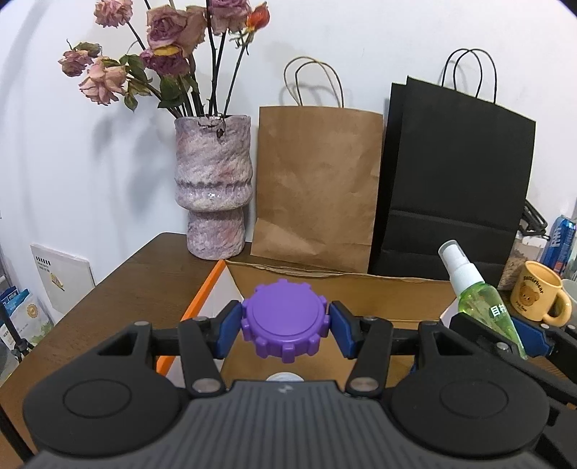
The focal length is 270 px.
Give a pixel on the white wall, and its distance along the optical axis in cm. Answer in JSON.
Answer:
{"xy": [360, 43], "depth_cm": 36.4}

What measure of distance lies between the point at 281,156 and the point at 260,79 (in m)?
0.157

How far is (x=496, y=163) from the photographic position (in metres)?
0.309

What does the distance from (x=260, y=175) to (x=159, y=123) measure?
258mm

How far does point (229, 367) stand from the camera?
0.255 metres

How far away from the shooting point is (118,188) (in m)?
0.555

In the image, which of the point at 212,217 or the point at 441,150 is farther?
the point at 212,217

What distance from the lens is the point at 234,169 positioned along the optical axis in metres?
0.394

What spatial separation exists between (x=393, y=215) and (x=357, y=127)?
14.7 cm

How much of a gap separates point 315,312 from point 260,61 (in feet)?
1.487

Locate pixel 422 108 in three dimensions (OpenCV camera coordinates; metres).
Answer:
(0.191, -0.186, 0.309)

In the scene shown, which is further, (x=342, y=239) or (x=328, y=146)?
(x=342, y=239)

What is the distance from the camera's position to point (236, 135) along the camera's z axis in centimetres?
37.4

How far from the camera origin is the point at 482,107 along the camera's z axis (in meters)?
0.285

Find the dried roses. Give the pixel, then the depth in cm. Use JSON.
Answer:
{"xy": [158, 47], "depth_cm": 22.8}

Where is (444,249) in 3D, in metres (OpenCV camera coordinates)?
(0.115, 0.006, 0.172)

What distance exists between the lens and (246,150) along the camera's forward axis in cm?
40.4

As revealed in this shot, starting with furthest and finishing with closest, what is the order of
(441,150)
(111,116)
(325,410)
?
(111,116), (441,150), (325,410)

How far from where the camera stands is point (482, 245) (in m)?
0.360
